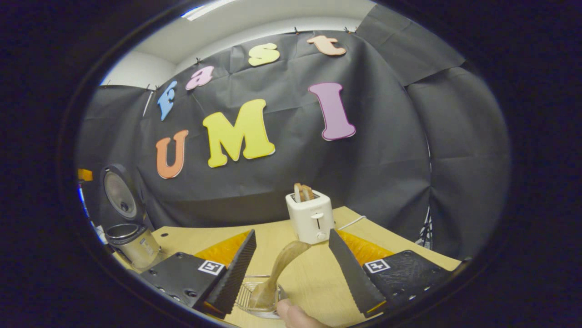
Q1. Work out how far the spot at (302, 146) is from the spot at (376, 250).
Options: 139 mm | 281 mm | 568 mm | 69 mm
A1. 568 mm

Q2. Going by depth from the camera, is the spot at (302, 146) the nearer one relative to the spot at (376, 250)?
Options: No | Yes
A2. No

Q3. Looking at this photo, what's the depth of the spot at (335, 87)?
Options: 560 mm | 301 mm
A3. 560 mm

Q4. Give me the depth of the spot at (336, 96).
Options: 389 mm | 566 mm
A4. 566 mm

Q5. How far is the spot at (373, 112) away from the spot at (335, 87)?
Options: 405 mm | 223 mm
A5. 223 mm

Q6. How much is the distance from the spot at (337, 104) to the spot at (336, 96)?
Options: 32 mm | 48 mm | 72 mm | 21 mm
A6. 48 mm

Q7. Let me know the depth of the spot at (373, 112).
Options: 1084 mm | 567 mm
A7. 567 mm

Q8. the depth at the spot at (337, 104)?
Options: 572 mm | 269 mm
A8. 572 mm

